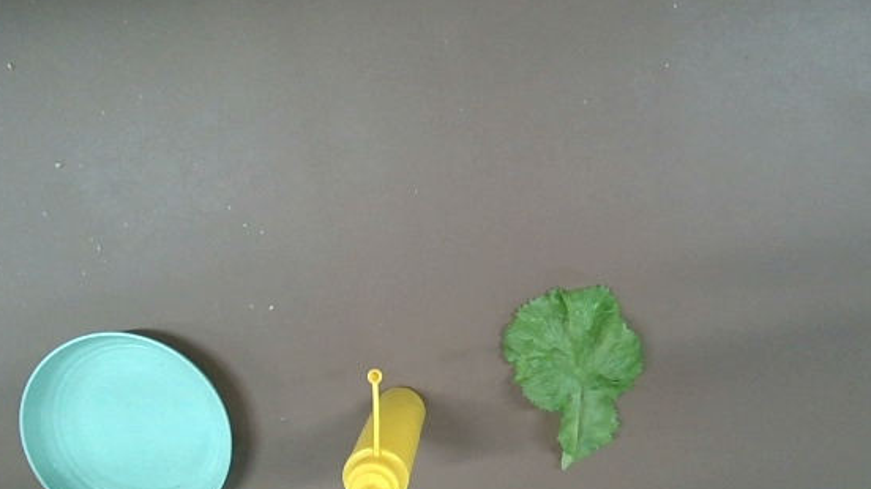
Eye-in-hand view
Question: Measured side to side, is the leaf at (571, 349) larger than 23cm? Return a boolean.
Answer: false

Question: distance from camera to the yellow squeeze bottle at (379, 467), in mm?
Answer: 288mm

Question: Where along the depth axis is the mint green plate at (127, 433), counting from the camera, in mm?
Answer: 579mm

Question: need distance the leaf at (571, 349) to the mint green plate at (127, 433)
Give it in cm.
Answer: 42.7cm

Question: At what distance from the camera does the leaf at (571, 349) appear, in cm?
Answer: 54.4cm

